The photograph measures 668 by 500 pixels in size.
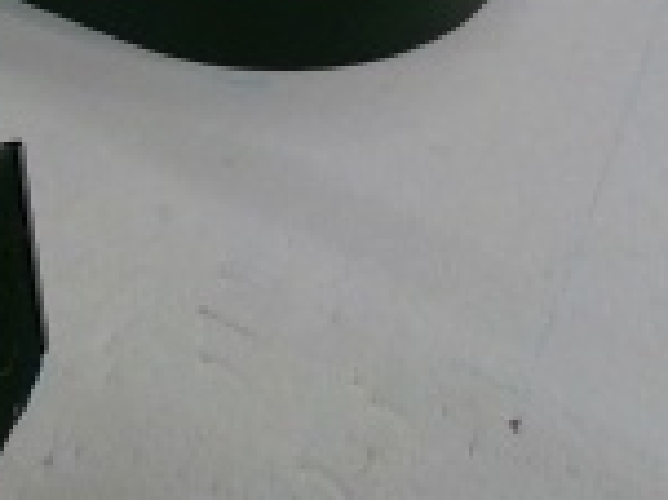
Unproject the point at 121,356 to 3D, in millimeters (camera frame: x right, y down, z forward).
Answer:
(-41, 20, 184)

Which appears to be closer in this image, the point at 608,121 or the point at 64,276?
the point at 64,276

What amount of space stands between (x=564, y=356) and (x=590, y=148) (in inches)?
2.54

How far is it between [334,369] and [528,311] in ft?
0.145

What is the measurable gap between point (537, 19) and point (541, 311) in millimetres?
103

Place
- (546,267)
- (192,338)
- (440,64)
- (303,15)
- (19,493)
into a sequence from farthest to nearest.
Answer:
(440,64) → (303,15) → (546,267) → (192,338) → (19,493)

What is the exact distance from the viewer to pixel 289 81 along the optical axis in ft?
0.795

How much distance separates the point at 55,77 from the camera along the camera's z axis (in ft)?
0.768

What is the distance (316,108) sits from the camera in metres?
0.237

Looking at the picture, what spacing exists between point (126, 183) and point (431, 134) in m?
0.074

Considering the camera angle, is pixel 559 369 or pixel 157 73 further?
pixel 157 73

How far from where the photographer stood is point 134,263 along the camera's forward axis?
20.0cm

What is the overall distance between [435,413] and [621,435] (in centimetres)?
3.6

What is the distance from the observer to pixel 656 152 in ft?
0.785

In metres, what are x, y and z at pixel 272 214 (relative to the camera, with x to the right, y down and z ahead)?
(-0.014, -0.008, 0.212)

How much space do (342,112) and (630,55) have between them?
85mm

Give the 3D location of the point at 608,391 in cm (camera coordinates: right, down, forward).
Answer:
(5.4, 2.8, 19.2)

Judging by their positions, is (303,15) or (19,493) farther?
(303,15)

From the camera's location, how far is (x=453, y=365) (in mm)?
192

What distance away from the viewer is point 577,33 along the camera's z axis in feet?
0.877

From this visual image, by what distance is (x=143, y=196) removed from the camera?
212mm

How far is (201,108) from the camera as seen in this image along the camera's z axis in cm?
23.2

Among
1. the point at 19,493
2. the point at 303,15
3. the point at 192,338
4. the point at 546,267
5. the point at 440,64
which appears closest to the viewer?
the point at 19,493
